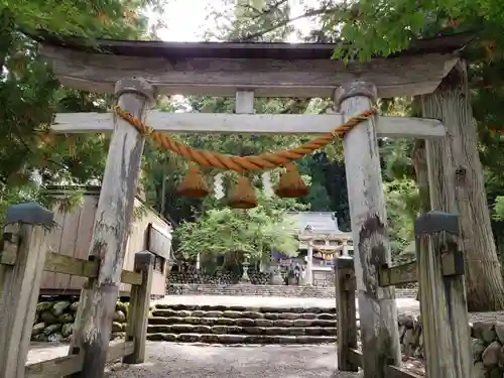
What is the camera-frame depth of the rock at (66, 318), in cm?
708.6
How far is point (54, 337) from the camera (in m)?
6.93
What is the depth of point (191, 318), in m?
8.40
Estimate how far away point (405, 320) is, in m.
5.60
